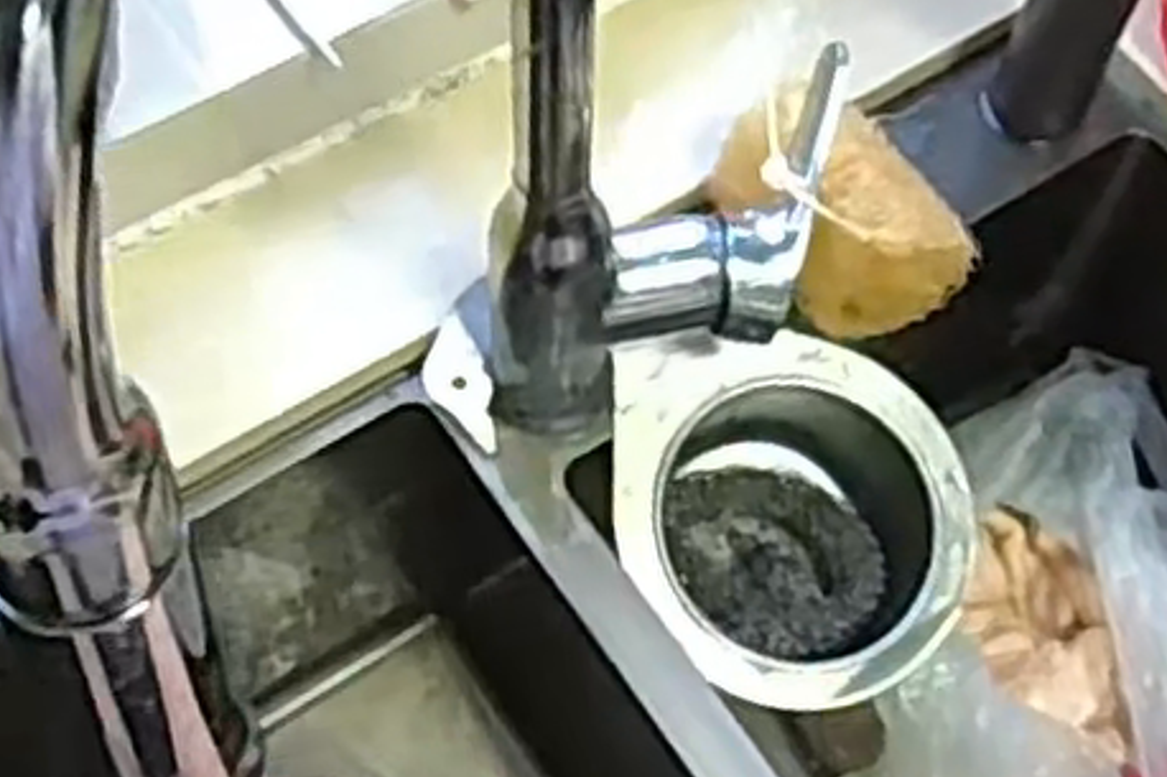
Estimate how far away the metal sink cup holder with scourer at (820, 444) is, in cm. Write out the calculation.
Edge pixels: (791, 330), (791, 715)
True span ≈ 14.4 cm
Span in pixels = 715 - 330 = 385 px
Focal length ≈ 1670 px
Depth = focal length · true span / span in pixels = 1670 · 14.4 / 385 = 62.5 cm
